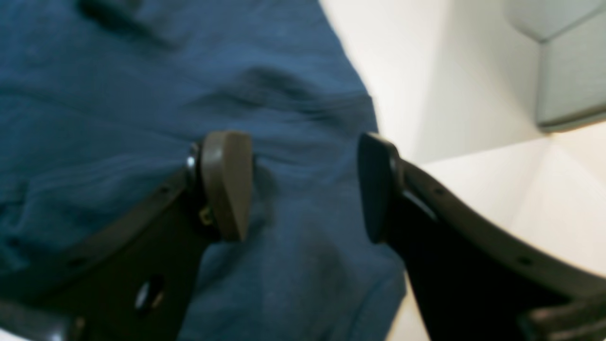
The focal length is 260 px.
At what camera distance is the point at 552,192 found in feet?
0.851

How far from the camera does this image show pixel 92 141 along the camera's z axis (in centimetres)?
16.8

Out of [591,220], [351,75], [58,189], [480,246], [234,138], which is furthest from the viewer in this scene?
[591,220]

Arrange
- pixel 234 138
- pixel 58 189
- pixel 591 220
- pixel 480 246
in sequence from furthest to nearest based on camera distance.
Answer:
pixel 591 220 → pixel 58 189 → pixel 234 138 → pixel 480 246

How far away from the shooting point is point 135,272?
6.1 centimetres

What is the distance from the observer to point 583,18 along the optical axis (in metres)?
0.251

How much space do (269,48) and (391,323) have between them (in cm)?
23.3

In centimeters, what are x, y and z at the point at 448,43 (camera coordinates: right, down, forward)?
(14.1, -12.5, 25.2)

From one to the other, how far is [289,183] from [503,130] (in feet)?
0.728

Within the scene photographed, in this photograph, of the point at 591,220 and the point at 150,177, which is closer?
the point at 150,177

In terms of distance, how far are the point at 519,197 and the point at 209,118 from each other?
28.9cm

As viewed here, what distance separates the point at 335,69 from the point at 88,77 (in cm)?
17.9

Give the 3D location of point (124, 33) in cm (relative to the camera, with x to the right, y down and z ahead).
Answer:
(-12.7, -9.7, 18.2)

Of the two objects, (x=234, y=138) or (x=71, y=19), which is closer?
(x=234, y=138)

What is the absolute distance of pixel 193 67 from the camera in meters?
0.192

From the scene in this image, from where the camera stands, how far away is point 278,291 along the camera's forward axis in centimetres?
17.8

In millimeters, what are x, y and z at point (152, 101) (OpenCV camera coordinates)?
(-106, -49, 181)

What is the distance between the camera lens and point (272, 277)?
0.179 meters

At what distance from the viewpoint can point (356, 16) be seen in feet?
0.760

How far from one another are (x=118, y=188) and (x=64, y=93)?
0.238 ft

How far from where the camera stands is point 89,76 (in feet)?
0.568

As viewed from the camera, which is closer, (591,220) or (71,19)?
(71,19)

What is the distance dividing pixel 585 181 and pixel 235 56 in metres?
0.377
